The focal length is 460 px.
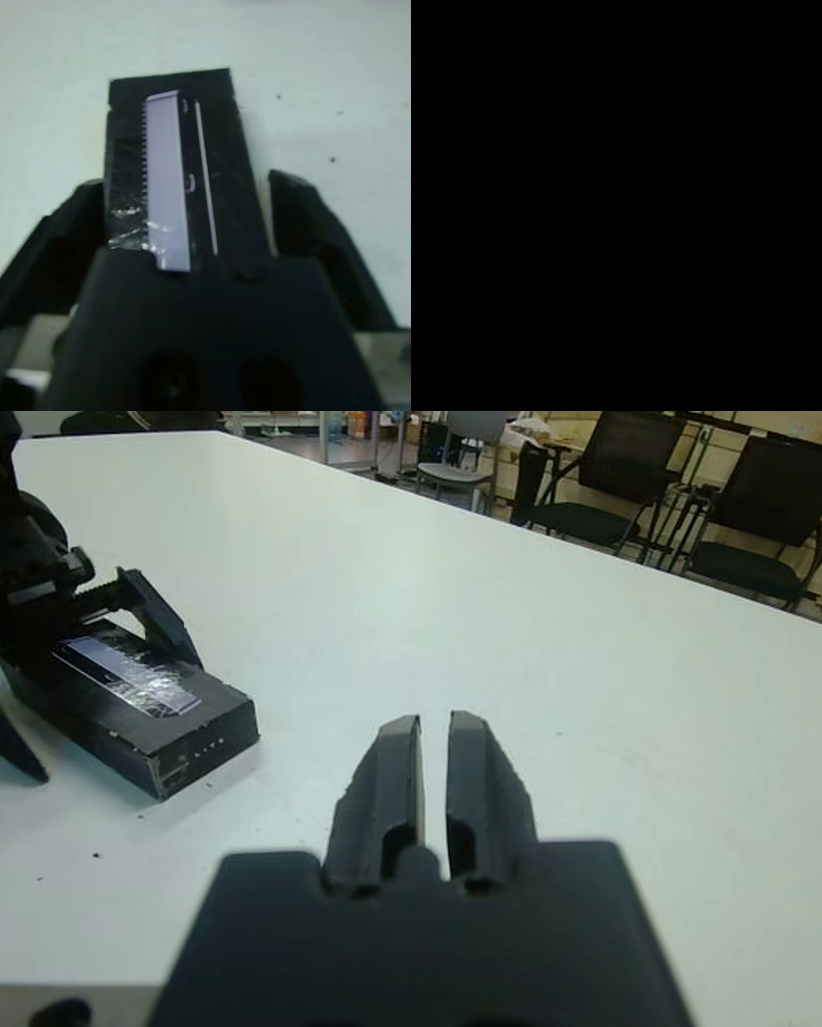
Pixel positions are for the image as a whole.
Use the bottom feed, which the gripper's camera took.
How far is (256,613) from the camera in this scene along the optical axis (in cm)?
34.6

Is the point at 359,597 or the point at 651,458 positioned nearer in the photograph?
the point at 359,597

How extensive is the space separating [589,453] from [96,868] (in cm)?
291.1

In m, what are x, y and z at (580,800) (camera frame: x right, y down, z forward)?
(0.086, 0.041, 0.227)

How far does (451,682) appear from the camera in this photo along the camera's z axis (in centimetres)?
30.3

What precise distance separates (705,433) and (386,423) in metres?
2.413

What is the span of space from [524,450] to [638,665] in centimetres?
228.3

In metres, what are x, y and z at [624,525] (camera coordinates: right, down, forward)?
(1.054, -0.950, 2.258)

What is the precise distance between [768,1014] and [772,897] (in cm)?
6.0

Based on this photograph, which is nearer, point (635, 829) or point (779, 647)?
point (635, 829)

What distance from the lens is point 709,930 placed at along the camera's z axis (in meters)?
0.174

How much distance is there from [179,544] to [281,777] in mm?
331

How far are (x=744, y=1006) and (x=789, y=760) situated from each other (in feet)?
0.643

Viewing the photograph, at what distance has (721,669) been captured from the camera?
38.2cm

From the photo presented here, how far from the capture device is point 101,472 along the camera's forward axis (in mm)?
629

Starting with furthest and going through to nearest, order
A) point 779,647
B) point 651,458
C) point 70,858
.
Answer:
point 651,458 → point 779,647 → point 70,858

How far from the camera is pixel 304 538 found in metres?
0.509

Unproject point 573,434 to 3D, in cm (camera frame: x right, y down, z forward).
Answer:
(95.0, -165.3, 270.4)

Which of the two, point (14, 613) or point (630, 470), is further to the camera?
point (630, 470)

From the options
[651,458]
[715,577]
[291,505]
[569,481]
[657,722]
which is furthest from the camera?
[569,481]

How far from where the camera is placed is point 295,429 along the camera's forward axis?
3893mm

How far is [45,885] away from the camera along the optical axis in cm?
16.0

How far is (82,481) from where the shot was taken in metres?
0.578
